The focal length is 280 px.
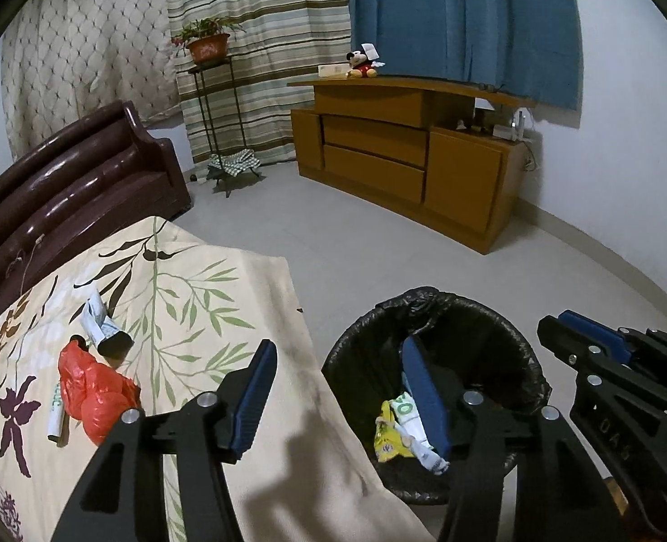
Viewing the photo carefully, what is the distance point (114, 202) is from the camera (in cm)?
124.0

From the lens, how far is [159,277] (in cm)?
24.4

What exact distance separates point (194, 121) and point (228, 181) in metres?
0.602

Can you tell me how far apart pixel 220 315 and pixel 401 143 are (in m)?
1.171

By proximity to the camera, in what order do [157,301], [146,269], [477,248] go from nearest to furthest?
[157,301], [146,269], [477,248]

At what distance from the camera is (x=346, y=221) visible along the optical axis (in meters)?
1.389

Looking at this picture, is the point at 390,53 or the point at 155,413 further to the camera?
the point at 390,53

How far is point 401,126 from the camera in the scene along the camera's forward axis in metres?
1.069

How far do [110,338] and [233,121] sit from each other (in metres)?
2.021

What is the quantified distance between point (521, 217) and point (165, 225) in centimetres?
166.6

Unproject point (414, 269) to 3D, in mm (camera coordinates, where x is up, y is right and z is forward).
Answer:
(7, 325, 1085)

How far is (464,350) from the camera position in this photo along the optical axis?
0.324 meters

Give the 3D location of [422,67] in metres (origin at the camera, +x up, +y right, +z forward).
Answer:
(1.177, 0.505, 1.226)

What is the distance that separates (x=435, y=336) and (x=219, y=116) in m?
2.054

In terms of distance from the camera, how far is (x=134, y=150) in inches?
59.84

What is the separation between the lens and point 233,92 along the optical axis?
1.583 metres

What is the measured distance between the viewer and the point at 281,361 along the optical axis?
0.560ft

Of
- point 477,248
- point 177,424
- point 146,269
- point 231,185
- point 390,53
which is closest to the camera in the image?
point 177,424

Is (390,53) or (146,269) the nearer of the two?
(146,269)

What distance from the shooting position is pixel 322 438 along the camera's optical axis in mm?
134

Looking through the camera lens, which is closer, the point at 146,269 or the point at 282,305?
the point at 282,305

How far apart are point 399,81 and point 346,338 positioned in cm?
103.8

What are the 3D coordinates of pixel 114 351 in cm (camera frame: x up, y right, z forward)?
(-6.4, -17.8, 16.7)
